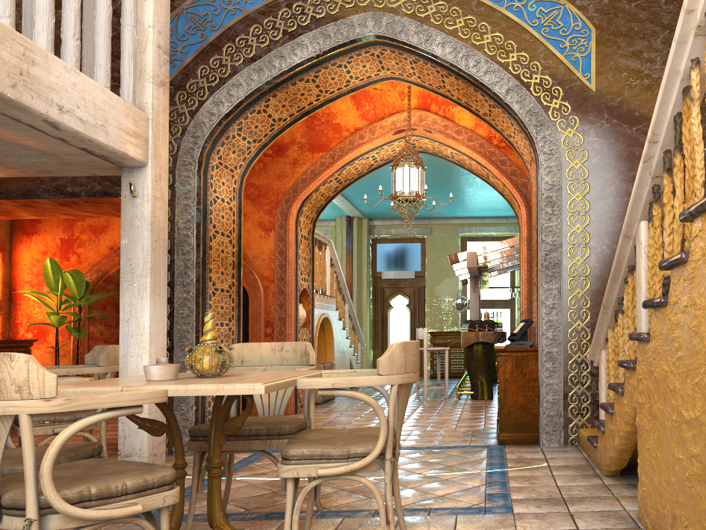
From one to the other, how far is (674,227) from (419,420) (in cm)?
616

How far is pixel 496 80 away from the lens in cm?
674

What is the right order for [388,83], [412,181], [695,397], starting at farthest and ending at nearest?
[388,83] → [412,181] → [695,397]

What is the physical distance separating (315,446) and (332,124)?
7.93 metres

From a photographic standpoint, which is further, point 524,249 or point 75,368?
point 524,249

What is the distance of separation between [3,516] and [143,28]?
377 cm

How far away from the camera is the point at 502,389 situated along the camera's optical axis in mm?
6564

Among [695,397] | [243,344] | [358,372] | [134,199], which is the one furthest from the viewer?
[134,199]

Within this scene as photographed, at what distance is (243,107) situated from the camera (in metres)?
7.45

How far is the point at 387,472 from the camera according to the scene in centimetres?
313

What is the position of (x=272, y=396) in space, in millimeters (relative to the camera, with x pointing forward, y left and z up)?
(4625, 535, -921)

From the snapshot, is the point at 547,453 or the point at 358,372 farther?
the point at 547,453

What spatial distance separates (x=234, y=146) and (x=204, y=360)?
4.86 m

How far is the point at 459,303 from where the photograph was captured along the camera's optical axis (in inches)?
567

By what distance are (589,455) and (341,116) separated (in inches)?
266

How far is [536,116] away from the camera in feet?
21.7

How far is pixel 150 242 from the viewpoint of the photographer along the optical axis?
511 centimetres

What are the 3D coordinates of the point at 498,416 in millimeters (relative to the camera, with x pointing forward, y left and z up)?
(7126, -1681, -1745)

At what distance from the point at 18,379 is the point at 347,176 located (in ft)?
29.1

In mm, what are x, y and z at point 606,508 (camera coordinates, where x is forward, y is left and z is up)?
(3906, -1686, -1628)

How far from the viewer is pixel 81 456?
3450mm

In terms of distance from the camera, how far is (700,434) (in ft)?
8.21

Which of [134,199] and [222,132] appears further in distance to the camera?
[222,132]
